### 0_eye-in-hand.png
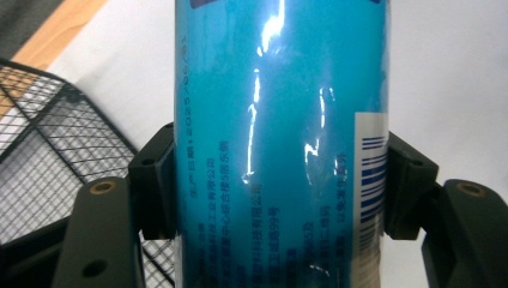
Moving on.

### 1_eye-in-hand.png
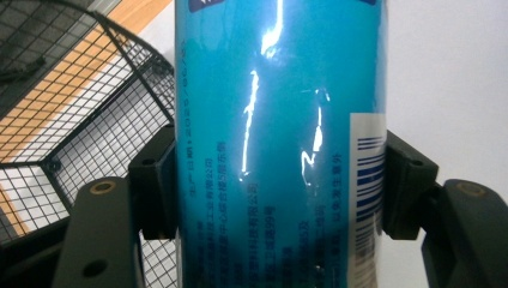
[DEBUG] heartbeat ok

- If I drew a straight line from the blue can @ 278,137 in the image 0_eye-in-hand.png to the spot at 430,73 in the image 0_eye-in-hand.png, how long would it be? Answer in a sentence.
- Going straight from the blue can @ 278,137 in the image 0_eye-in-hand.png to the spot at 430,73 in the image 0_eye-in-hand.png covers 0.266m.
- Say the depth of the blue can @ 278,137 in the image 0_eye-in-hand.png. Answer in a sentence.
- Measured from the camera, the blue can @ 278,137 in the image 0_eye-in-hand.png is 0.062m away.
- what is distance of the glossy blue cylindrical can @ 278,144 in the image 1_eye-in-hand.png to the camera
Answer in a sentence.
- The camera sees the glossy blue cylindrical can @ 278,144 in the image 1_eye-in-hand.png at a depth of 0.063m.
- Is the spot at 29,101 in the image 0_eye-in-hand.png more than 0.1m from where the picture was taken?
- Yes.
